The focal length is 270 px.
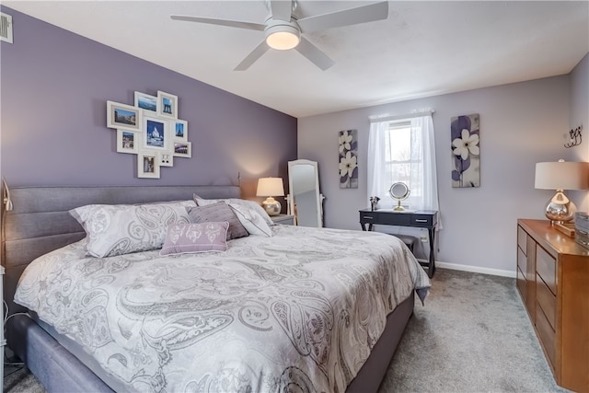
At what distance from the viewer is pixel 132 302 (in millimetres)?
1065

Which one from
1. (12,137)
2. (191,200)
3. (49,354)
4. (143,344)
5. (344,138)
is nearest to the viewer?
(143,344)

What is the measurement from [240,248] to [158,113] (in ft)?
5.80

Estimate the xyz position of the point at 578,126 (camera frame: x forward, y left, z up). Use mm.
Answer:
(2736, -2865, 706)

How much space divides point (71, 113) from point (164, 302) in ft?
6.69

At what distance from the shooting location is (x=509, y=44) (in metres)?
2.41

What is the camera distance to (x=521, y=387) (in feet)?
5.18

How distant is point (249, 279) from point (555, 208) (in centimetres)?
293

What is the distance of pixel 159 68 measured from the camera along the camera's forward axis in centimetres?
280

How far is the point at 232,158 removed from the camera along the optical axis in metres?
3.64

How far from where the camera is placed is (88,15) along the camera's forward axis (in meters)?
1.98

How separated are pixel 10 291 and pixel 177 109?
202 centimetres

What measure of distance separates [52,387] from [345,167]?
13.2 ft

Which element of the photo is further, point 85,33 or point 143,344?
point 85,33

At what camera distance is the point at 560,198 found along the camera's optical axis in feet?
8.30

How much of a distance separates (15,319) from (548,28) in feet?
14.4

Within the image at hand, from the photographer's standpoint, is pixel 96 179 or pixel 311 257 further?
pixel 96 179

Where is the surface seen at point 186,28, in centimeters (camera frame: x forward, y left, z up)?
(214, 85, 132)

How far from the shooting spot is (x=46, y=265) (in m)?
1.61

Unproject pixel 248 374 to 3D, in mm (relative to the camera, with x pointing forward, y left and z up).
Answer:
(717, 121, -470)

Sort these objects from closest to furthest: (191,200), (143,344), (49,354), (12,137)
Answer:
(143,344)
(49,354)
(12,137)
(191,200)

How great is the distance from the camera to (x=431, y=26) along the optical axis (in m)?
2.12

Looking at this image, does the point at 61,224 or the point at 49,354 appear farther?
the point at 61,224
